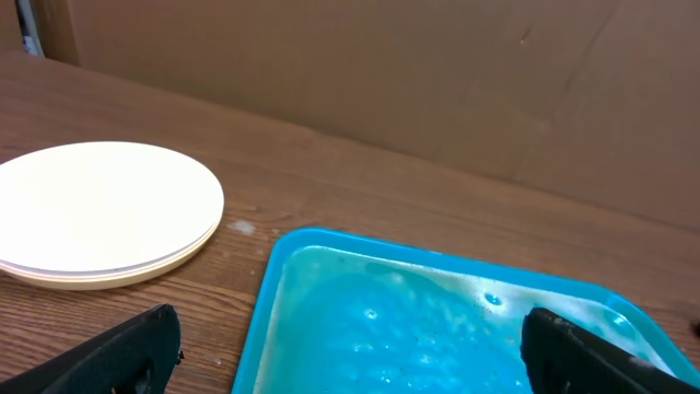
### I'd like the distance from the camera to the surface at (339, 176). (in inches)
Close to 19.6in.

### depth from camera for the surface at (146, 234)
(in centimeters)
30.6cm from the camera.

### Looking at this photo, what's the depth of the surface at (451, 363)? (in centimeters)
The surface at (451, 363) sits about 28.4cm away.

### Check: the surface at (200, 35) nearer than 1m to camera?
yes

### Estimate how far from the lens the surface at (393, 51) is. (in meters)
About 0.536m.

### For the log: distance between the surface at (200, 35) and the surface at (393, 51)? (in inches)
It comes to 12.1in.

